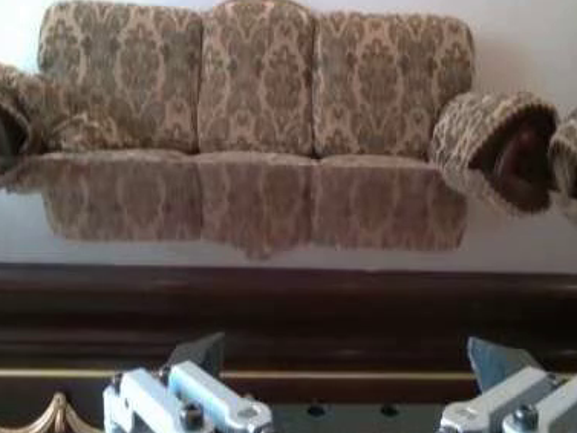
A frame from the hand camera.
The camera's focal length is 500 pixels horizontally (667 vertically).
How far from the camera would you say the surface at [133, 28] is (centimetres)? 233.7 cm
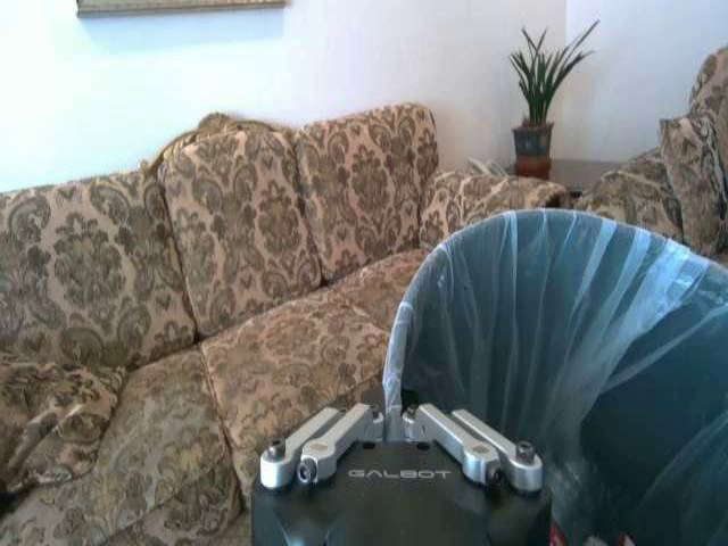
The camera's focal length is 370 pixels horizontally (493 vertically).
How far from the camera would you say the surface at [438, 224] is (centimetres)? 177.6 cm
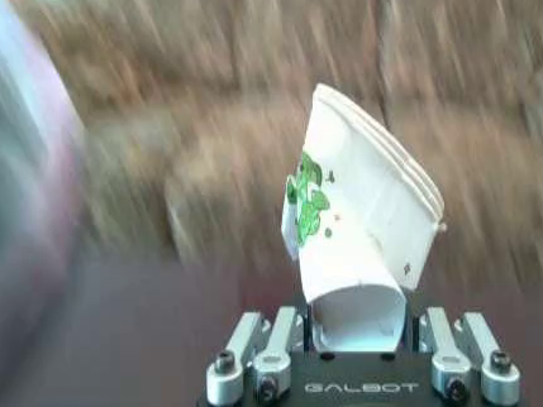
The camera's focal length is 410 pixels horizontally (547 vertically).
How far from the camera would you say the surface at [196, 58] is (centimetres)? 158.4 cm
